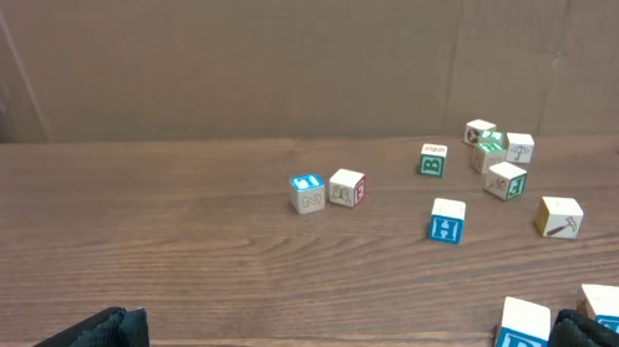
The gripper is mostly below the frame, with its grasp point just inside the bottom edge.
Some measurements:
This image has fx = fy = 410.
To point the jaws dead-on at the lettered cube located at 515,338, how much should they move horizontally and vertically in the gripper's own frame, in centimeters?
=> Move 12.1 cm to the right and 13.4 cm down.
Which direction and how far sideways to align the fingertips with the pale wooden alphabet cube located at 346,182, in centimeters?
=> Best guess: 1.5 cm to the right.
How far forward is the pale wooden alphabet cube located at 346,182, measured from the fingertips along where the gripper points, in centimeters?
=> Still 32.8 cm.
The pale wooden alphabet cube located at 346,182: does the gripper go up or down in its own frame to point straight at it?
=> It's down.
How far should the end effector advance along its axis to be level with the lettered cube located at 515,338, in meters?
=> Still 0.125 m.
